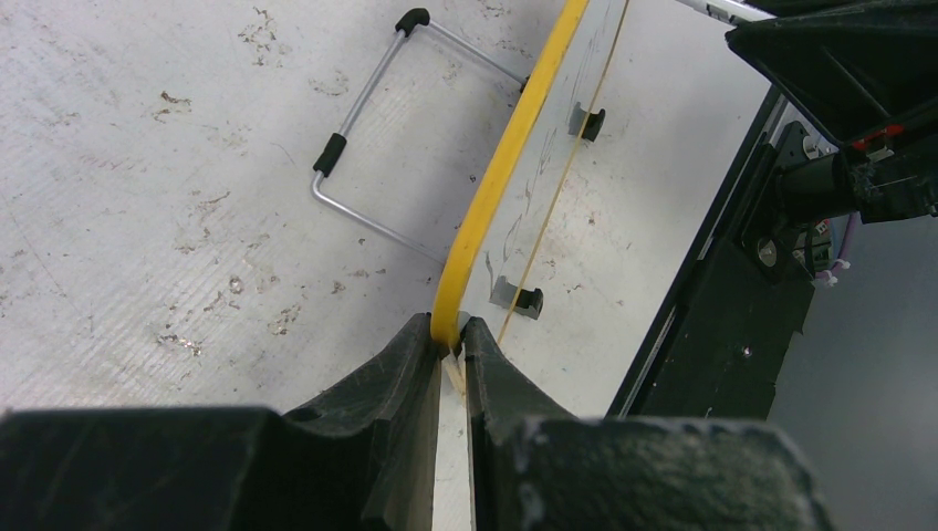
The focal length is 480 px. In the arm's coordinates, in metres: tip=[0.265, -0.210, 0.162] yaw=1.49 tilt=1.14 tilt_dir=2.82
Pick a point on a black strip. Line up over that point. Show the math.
Black strip: pixel (336, 143)
Where the gripper would land: (342, 343)
Gap right in the image ≈ -0.013 m
Gap up in the image ≈ 0.121 m
Image right, in the arm's axes = (cos(yaw), sin(yaw)) = (cos(1.49), sin(1.49)) = (0.081, 0.997)
Image up, in the arm's axes = (-sin(yaw), cos(yaw)) = (-0.997, 0.081)
Move = gap right * image right + gap up * image up = -0.013 * (0.081, 0.997) + 0.121 * (-0.997, 0.081) = (-0.122, -0.003) m
Target = tip + move = (0.265, -0.210) + (-0.122, -0.003) = (0.143, -0.213) m
Length of the move = sqrt((-0.122)^2 + (-0.003)^2) = 0.122 m
Lined up to begin with (within 0.02 m)? 0.122 >= 0.02, so no
